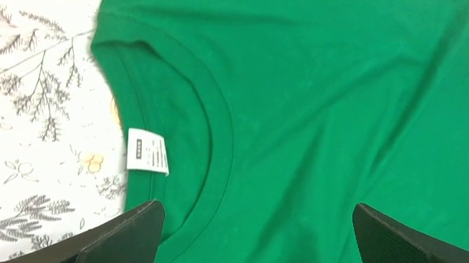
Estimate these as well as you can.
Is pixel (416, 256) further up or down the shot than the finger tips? down
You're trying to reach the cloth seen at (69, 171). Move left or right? left
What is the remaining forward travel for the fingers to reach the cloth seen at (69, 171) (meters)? around 0.061 m
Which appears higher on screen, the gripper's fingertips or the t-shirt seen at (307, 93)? the t-shirt seen at (307, 93)
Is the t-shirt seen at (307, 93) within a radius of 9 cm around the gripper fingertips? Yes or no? no
